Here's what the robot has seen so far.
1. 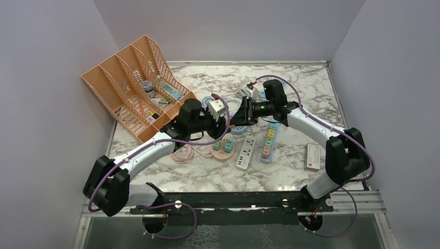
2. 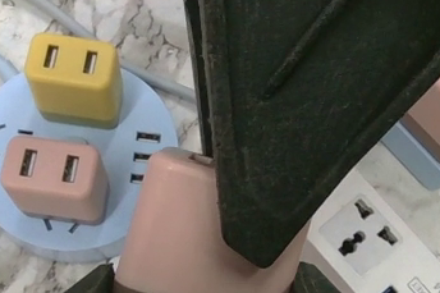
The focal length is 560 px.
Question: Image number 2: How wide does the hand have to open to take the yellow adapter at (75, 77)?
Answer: From the image, the width of the yellow adapter at (75, 77) is estimated at 4.3 centimeters.

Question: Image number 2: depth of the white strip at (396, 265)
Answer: The depth of the white strip at (396, 265) is 29.0 centimeters.

